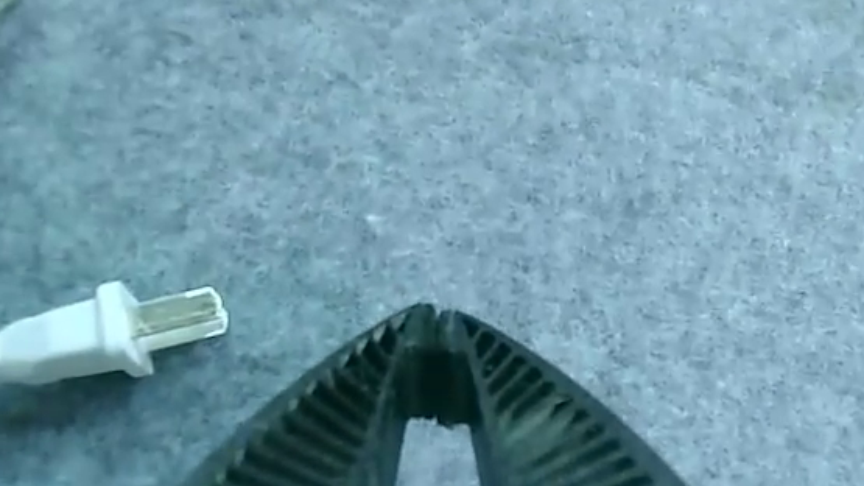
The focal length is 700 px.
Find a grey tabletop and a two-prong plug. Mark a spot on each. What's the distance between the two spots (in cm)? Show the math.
Grey tabletop: at (676, 50), depth ≈ 19.0 cm
Two-prong plug: at (108, 335), depth ≈ 12.1 cm
Offset across the image ≈ 13.2 cm
Depth offset = 19.0 - 12.1 = 6.9 cm
Distance = √(offset across the image² + depth offset²) = √(13.2² + 6.9²) = 14.9 cm
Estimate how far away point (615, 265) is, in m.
0.167
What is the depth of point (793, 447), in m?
0.162
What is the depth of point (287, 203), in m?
0.154
